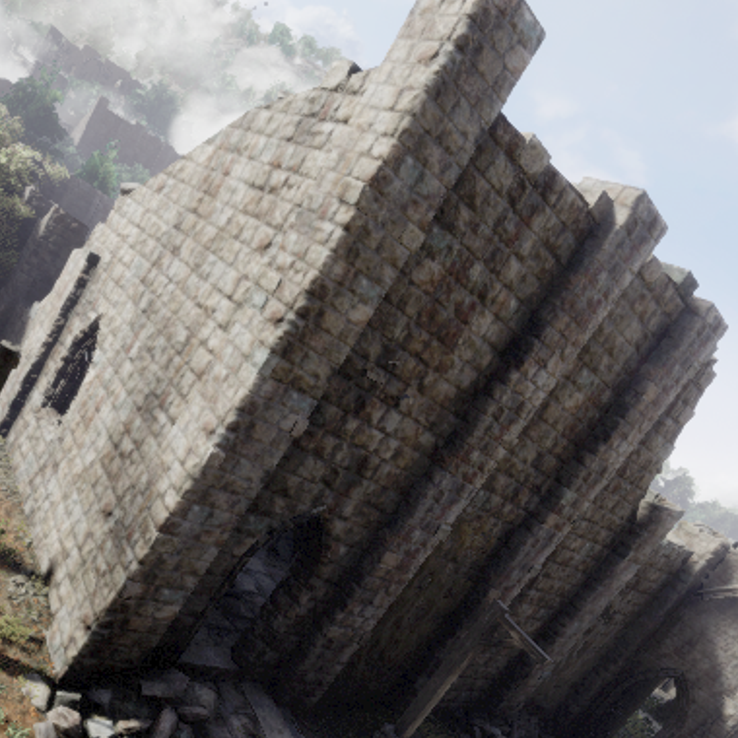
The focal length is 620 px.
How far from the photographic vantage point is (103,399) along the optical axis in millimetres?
12993

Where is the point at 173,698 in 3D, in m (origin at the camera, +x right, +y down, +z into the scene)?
(-3.43, 5.81, 10.02)

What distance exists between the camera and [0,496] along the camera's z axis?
13591 millimetres

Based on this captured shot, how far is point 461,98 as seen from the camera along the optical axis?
923cm

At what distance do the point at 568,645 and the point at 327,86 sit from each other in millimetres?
17187

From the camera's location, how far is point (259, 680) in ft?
41.6

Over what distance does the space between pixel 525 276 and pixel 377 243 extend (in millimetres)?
3686

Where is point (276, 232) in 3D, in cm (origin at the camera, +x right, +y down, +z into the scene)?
(-161, -227, 1068)

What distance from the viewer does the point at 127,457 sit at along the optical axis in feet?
37.1

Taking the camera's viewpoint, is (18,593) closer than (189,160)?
Yes

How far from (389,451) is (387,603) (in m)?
3.78

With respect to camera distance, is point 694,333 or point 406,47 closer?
point 406,47

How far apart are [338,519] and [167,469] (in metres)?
3.76

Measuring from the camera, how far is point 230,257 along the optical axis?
11.5 m

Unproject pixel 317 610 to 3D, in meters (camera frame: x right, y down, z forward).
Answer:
(-1.11, 5.16, 12.76)

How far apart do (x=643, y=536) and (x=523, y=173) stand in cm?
1239

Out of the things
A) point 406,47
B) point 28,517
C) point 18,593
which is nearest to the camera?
point 406,47

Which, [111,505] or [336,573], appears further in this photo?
[336,573]

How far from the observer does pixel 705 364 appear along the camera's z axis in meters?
17.0

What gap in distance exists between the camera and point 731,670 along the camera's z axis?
2238cm

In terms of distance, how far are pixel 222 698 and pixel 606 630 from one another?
14.8 meters

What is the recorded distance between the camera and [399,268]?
9813 mm

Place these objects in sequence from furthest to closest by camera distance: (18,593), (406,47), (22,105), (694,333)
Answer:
(22,105) > (694,333) > (18,593) > (406,47)
